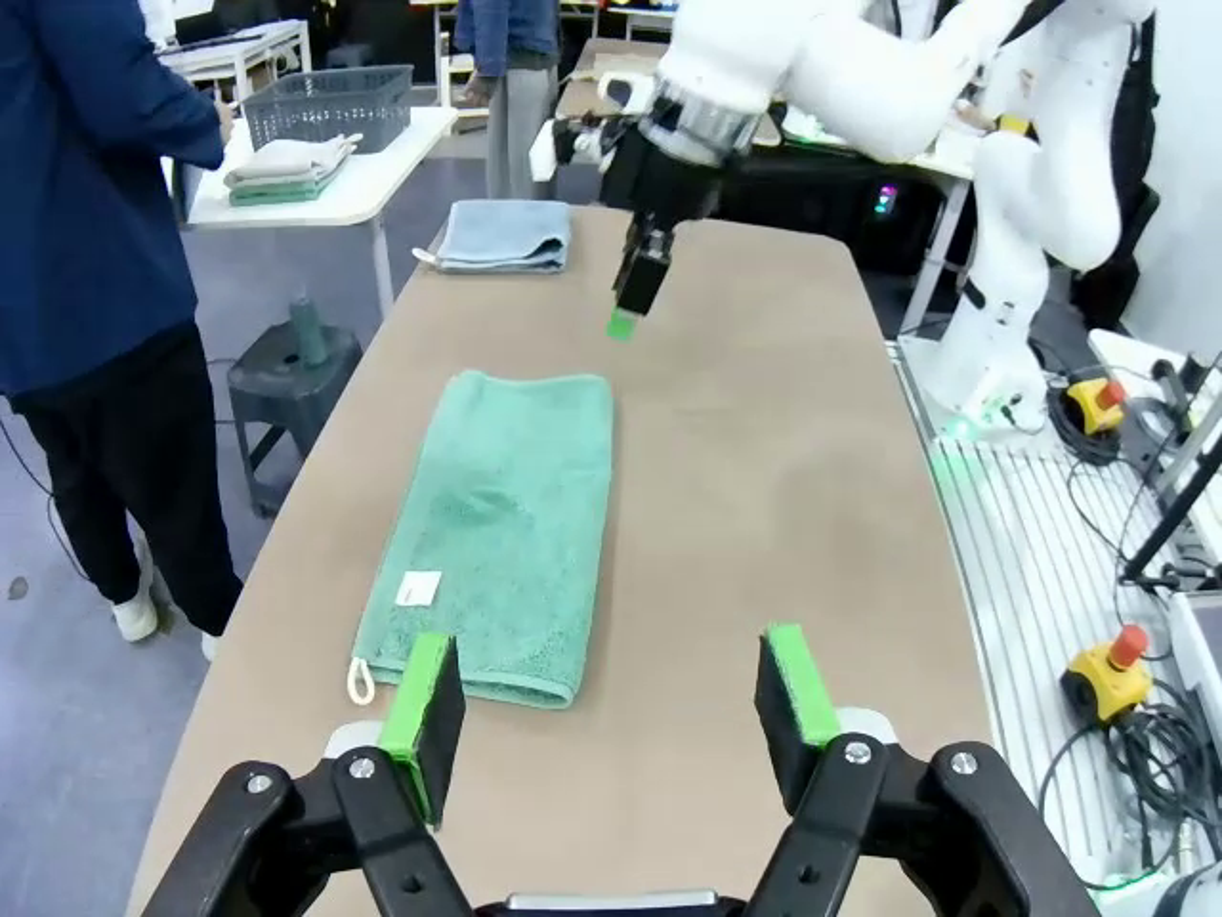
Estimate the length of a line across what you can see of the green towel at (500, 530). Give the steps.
Physical size ≈ 17.0 cm
Edge pixels: (399, 514), (600, 547)
Size in pixels = √((600 - 399)² + (547 - 514)²) = 204 px
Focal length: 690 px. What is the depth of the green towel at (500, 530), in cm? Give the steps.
Depth = focal length × physical size / size in pixels = 690 × 17.0 / 204 = 57.5 cm
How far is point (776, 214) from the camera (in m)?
1.970
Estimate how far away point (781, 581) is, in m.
0.546
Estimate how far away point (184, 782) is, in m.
0.385
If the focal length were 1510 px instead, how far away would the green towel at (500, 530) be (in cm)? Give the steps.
Depth = focal length × physical size / size in pixels = 1510 × 17.0 / 204 = 125.8 cm
